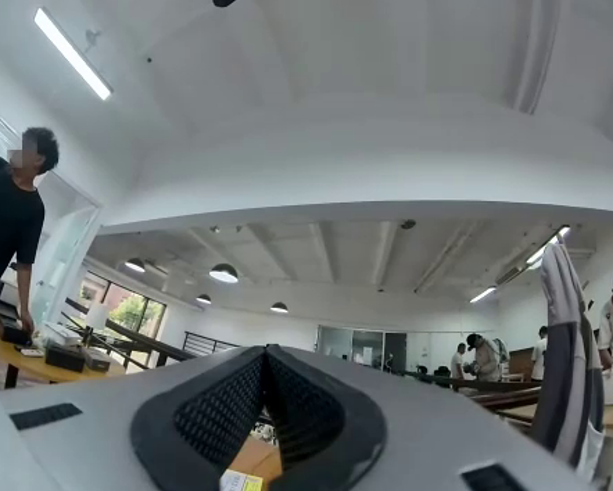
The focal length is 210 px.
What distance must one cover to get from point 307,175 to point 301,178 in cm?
5.0

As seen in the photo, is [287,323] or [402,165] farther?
[287,323]

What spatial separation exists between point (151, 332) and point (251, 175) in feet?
24.046

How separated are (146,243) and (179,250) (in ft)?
3.468

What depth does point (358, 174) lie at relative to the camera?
155.3 cm

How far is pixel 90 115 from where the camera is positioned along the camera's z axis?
73.92 inches

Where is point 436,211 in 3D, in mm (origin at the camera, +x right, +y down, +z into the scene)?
(907, -228, 1384)

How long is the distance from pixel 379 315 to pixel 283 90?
643.9 cm

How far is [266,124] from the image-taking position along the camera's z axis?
2.218m

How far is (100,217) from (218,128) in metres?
2.142

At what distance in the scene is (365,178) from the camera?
1.521 m

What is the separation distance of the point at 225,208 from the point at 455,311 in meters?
7.501

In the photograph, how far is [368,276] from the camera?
639.0 cm

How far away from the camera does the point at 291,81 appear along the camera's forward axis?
2.029 metres

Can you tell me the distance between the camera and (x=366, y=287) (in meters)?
6.877

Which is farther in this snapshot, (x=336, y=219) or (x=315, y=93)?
(x=315, y=93)

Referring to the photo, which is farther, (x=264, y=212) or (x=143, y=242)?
(x=143, y=242)

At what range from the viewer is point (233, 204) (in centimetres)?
167.5

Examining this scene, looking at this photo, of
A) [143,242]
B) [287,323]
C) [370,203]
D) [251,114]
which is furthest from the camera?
[287,323]

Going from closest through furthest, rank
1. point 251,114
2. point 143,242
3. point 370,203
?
point 370,203, point 251,114, point 143,242

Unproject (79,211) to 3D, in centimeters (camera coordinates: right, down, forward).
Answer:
(-377.7, -57.8, 226.1)

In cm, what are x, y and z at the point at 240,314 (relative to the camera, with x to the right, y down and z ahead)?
(-223.8, 242.4, 685.6)

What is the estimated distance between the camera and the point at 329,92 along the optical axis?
212.3 cm
